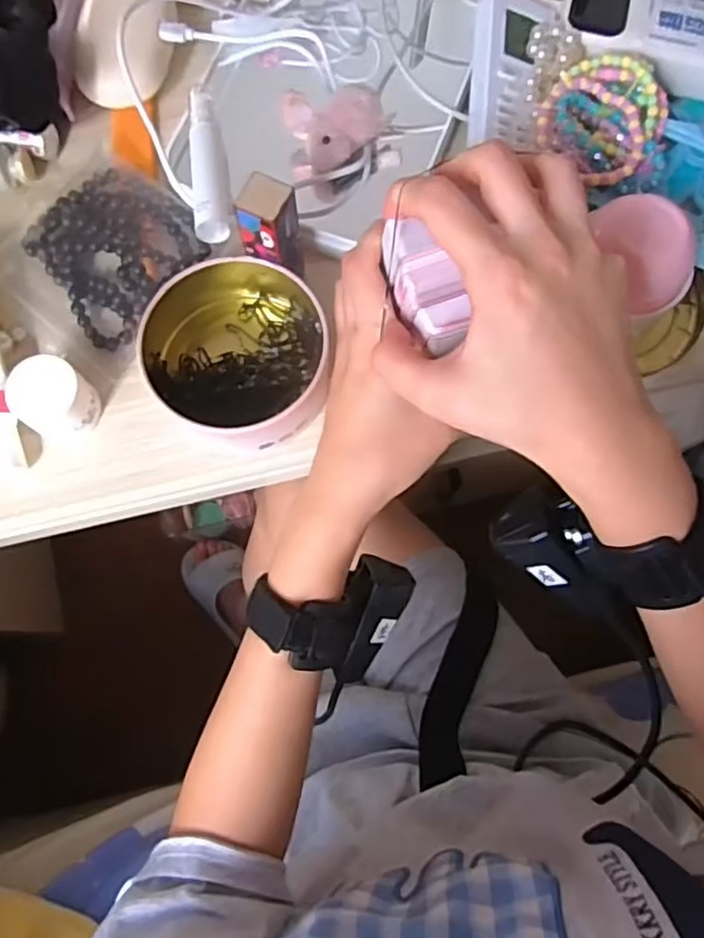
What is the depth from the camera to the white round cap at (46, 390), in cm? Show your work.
Opposite edges: (18, 363), (85, 430)
Real size across the view ≈ 5.0 cm
Size in the image = √((85 - 18)² + (430 - 363)²) = 95 px
Focal length ≈ 660 px
Depth = focal length × real size / size in the image = 660 × 5.0 / 95 = 34.7 cm
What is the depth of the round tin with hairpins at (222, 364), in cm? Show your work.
Opposite edges: (136, 349), (329, 349)
Real size across the view ≈ 10.3 cm
Size in the image = 329 - 136 = 193 px
Depth = focal length × real size / size in the image = 660 × 10.3 / 193 = 35.2 cm
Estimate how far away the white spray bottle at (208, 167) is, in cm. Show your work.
Opposite edges: (202, 91), (214, 246)
Real size across the view ≈ 8.8 cm
Size in the image = √((214 - 202)² + (246 - 91)²) = 155 px
Depth = focal length × real size / size in the image = 660 × 8.8 / 155 = 37.5 cm
